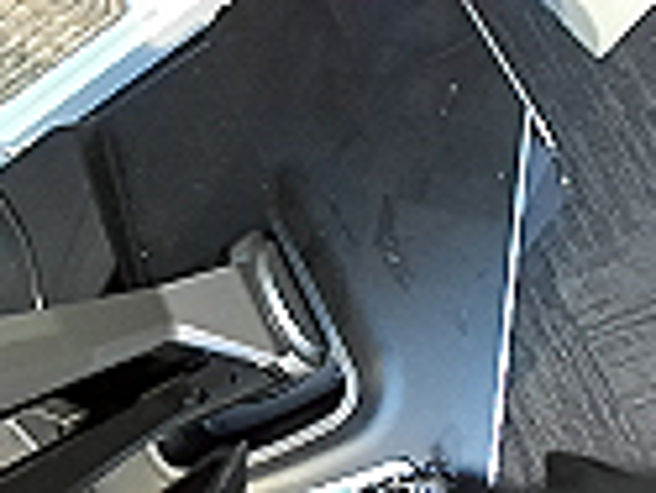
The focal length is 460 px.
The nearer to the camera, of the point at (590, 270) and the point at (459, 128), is the point at (459, 128).
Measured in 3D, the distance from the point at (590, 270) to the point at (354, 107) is 17.4 in.
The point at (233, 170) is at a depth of 19.4 in.
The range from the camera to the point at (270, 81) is 17.9 in.
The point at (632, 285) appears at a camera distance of 25.1 in.
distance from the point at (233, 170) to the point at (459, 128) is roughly 9.3 in
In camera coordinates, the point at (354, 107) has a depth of 16.8 in.
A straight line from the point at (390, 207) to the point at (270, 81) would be 7.0 in long.
